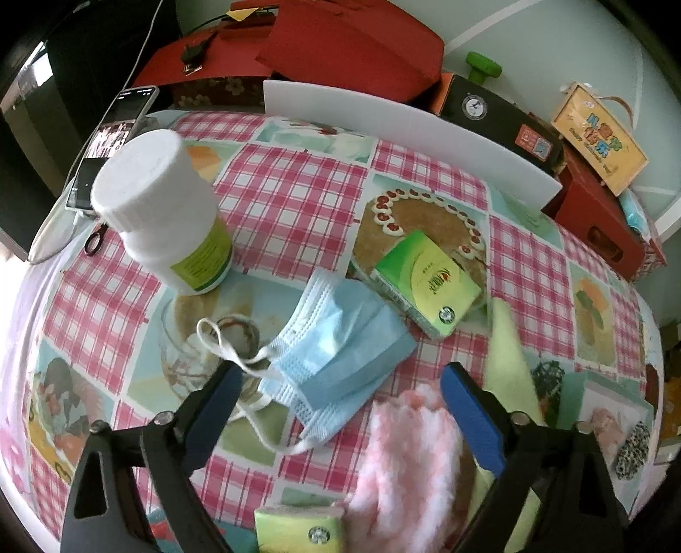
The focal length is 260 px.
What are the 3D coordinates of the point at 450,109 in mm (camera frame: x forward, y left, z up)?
(211, -120, 197)

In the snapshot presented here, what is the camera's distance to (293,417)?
0.449 ft

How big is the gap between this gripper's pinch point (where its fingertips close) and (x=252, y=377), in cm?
5.5

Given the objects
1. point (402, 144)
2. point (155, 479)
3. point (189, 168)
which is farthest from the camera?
point (402, 144)

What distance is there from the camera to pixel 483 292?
0.183 m

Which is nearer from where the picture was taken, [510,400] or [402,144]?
[510,400]

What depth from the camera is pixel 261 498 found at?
0.373ft

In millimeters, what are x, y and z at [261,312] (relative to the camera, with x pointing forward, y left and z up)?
(161, 50, -13)

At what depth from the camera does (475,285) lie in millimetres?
155

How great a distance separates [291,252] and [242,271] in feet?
0.118

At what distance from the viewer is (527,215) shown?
0.739 feet

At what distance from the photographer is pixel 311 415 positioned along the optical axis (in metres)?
0.135

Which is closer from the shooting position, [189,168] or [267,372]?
[189,168]

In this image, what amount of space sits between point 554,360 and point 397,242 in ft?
0.583

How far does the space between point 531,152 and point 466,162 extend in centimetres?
9.5

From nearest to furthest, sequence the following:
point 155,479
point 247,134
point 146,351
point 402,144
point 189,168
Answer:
point 155,479
point 189,168
point 146,351
point 247,134
point 402,144

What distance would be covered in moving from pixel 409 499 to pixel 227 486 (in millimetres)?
105

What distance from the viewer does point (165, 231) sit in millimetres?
93

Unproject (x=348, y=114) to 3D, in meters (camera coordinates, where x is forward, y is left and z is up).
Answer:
(0.249, -0.010, 0.205)

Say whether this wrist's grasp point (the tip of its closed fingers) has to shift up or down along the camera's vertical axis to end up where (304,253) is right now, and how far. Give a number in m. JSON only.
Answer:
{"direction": "up", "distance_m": 0.062}

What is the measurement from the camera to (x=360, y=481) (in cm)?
11.5

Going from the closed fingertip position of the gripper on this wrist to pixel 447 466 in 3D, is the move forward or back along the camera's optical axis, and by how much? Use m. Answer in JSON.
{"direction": "back", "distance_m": 0.025}

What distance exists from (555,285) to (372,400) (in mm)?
217

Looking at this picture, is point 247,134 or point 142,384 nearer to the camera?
point 142,384

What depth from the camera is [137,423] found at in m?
0.118

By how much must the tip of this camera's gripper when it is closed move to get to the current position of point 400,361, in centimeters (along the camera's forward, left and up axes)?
(1.5, -3.6, -0.6)
